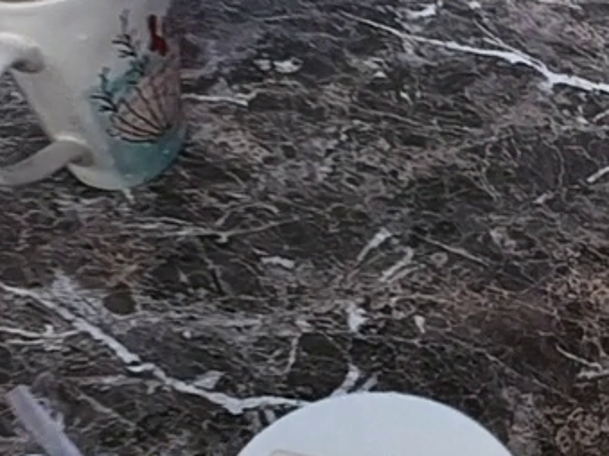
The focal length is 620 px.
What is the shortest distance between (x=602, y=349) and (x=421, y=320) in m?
0.10

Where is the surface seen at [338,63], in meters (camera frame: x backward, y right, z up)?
(-0.369, 0.020, 0.101)

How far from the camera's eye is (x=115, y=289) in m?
0.30

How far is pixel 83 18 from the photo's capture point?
8.29 inches

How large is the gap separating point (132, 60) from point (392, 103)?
0.17 meters

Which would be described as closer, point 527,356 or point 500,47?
point 527,356

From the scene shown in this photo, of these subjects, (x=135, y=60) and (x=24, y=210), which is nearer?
(x=135, y=60)

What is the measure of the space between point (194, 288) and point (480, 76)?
0.22 metres

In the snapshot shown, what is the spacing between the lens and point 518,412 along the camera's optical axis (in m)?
0.27

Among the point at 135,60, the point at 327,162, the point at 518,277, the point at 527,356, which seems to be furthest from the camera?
the point at 327,162

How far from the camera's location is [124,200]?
321mm

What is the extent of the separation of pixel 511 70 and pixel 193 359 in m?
0.26

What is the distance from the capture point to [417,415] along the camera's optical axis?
2.77 inches

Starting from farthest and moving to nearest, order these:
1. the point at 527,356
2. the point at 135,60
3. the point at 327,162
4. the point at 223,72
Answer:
the point at 223,72
the point at 327,162
the point at 527,356
the point at 135,60

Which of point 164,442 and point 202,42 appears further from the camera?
point 202,42

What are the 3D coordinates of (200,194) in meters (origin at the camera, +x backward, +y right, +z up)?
(-0.322, -0.055, 0.017)

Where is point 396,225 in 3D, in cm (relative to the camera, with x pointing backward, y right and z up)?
(-31.5, 4.7, 0.1)

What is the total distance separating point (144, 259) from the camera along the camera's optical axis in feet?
1.00

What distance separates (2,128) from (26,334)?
0.14 m

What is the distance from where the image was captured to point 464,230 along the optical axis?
31.3 cm

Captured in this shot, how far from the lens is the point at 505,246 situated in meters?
0.31

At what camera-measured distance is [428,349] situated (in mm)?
283

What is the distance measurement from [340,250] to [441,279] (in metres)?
0.05
